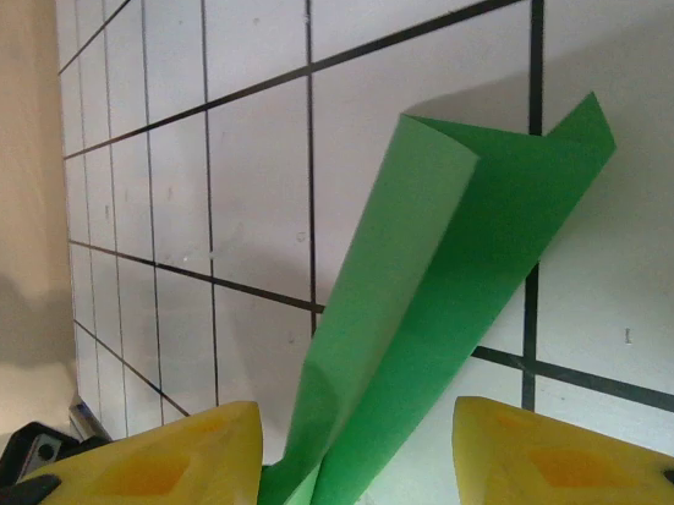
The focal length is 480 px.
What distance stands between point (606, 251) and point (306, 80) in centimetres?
13.6

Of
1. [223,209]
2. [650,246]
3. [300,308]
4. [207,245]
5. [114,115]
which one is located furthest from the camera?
[114,115]

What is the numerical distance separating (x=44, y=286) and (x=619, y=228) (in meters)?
0.698

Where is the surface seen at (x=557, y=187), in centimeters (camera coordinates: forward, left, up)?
(11.1, -5.1, 1.5)

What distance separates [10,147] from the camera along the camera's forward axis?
0.605 metres

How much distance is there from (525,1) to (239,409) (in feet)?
0.399

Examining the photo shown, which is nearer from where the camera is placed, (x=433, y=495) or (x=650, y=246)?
(x=650, y=246)

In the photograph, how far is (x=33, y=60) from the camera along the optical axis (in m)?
0.611

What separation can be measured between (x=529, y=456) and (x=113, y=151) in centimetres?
43.8

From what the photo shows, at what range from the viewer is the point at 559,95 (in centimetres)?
12.0

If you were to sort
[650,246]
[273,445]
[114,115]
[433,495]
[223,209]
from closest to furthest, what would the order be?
[650,246] < [433,495] < [273,445] < [223,209] < [114,115]

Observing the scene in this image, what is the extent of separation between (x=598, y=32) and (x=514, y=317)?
2.96 inches

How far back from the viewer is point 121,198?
417 millimetres

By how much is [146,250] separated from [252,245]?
0.166 metres

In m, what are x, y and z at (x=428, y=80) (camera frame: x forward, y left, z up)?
(0.152, -0.029, 0.055)

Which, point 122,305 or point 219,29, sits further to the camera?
point 122,305

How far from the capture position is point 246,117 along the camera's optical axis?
0.242 meters

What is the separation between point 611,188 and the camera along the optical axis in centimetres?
11.3

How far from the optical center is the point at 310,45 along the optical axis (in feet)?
0.648

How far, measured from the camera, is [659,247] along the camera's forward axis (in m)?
0.106

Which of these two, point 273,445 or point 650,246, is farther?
point 273,445

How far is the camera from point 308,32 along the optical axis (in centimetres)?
19.8

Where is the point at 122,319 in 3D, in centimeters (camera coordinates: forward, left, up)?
(44.1, 19.5, -6.1)
